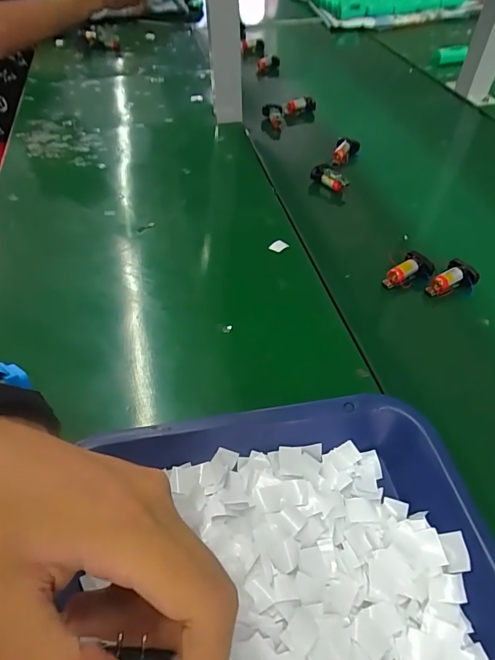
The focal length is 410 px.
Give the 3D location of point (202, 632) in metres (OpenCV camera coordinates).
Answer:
(-0.014, 0.095, 0.128)

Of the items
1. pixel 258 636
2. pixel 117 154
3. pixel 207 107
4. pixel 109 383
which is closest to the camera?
pixel 258 636

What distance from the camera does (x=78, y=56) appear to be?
846mm

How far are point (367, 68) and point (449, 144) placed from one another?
31.1cm

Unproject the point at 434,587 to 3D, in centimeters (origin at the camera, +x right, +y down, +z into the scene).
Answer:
(10.5, 14.5, 22.9)

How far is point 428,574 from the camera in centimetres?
23.2

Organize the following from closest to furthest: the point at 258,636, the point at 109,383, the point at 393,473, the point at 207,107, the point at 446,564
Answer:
the point at 258,636 → the point at 446,564 → the point at 393,473 → the point at 109,383 → the point at 207,107

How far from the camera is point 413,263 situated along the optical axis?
0.41 m

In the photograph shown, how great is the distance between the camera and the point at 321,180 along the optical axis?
0.53 m

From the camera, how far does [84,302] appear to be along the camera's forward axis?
0.38m

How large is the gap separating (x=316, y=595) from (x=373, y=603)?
0.03 m

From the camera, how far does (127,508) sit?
0.15 m

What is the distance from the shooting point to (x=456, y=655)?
0.692 feet

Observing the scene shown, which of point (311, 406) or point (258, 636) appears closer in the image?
point (258, 636)

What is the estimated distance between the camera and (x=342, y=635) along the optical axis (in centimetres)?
21.5

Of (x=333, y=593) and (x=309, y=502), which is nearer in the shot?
(x=333, y=593)

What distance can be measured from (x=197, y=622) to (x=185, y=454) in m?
0.14

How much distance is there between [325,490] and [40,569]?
17.2 centimetres

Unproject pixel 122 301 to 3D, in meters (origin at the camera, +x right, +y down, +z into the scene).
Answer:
(-0.114, -0.026, 0.375)

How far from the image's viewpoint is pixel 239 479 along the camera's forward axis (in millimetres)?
268

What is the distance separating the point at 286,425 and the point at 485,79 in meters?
0.72

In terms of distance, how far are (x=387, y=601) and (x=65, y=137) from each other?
2.141 ft

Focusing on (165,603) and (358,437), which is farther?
(358,437)
